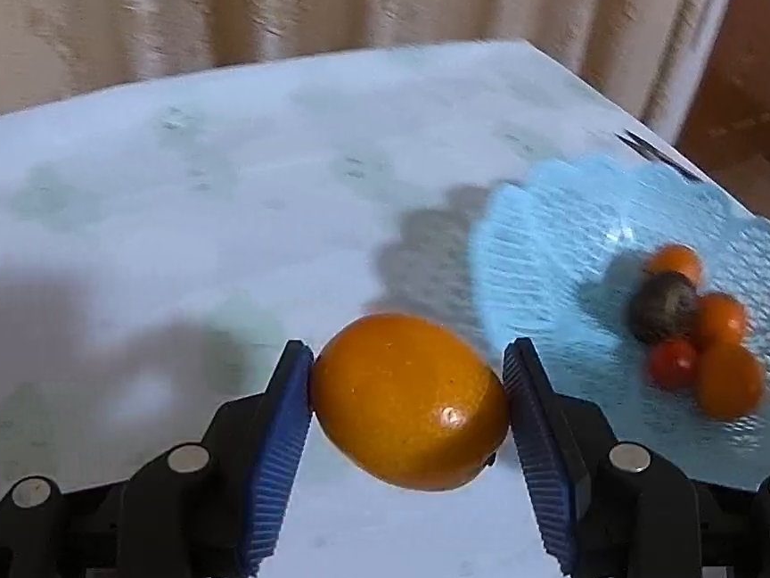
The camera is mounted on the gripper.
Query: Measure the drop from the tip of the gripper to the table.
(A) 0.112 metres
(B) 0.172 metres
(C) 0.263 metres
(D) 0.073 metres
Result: A
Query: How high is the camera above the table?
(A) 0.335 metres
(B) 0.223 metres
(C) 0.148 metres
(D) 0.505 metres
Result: B
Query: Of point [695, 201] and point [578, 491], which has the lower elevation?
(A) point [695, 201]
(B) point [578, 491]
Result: A
